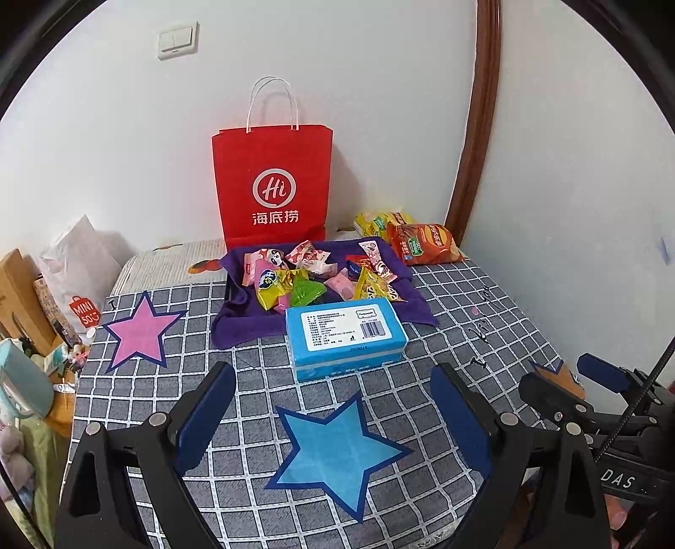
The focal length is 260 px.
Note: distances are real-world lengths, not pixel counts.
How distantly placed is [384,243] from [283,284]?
0.26 meters

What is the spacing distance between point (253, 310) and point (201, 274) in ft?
0.57

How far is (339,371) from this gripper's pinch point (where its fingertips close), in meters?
0.23

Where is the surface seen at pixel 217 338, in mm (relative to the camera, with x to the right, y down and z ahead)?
(-176, 69, 366)

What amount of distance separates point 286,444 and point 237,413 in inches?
3.00

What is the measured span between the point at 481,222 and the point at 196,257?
2.687ft

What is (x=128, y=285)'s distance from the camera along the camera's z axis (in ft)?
1.46

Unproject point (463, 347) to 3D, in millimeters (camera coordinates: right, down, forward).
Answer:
(225, 93, 401)

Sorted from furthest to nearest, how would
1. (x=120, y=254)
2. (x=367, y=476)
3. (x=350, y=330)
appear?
(x=120, y=254), (x=350, y=330), (x=367, y=476)

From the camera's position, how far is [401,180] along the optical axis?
67.2cm

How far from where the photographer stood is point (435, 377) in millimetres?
108

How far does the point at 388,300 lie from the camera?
0.43 metres

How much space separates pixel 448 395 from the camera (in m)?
0.09

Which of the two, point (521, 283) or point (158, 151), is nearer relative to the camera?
point (158, 151)

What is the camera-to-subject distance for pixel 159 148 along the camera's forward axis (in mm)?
417

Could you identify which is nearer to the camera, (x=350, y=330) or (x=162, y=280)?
(x=350, y=330)

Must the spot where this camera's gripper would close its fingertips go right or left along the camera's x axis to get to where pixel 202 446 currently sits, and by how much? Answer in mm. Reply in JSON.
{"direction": "left", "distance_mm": 46}

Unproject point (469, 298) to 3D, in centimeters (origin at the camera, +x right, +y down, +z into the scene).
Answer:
(29.6, 1.1, 50.6)

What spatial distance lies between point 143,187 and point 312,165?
1.346 ft

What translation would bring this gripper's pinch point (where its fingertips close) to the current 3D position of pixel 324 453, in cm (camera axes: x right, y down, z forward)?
(-0.9, 15.4, 13.4)

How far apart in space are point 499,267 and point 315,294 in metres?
0.61

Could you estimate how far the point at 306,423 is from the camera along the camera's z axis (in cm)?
29.6

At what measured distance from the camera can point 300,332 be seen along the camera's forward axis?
0.34m

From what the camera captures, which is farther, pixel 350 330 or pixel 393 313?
pixel 393 313

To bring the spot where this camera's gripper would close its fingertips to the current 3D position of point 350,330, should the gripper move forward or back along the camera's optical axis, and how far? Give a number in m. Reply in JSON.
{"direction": "forward", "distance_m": 0.212}

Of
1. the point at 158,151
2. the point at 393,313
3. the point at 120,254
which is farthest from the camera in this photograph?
the point at 120,254

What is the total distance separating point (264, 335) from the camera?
1.282 feet
